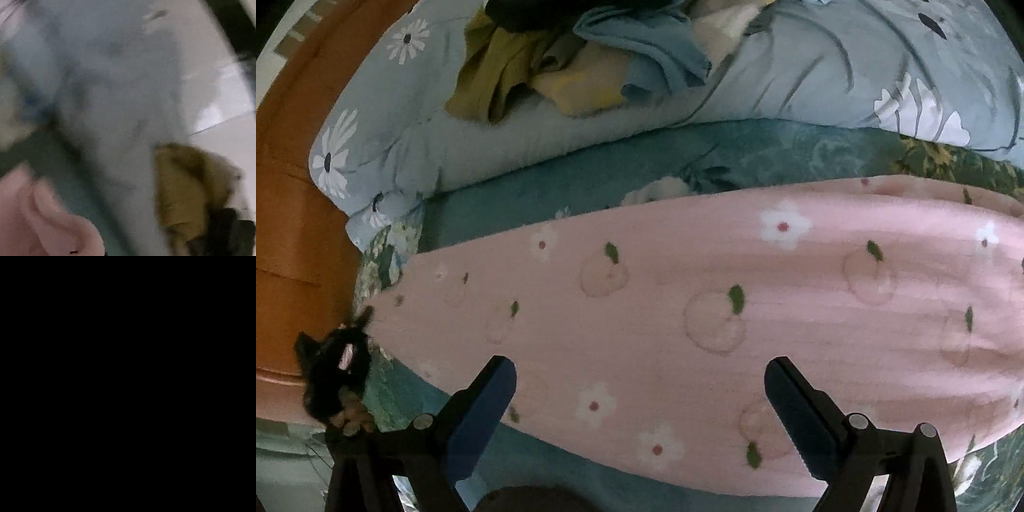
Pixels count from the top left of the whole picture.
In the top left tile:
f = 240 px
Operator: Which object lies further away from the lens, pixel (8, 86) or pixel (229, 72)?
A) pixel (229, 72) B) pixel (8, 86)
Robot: A
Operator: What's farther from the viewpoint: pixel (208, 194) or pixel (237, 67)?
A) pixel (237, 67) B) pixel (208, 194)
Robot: A
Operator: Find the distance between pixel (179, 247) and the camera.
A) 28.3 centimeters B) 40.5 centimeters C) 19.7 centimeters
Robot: B
